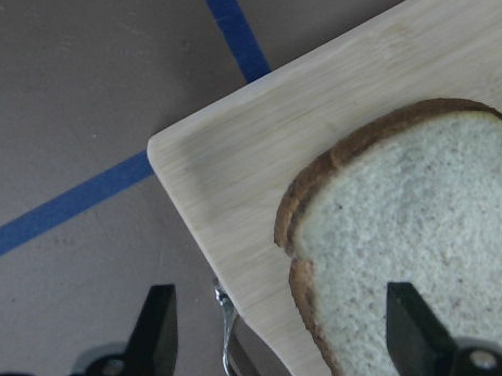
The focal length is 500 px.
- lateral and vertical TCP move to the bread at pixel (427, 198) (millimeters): 53 right; 31 up
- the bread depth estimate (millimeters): 178
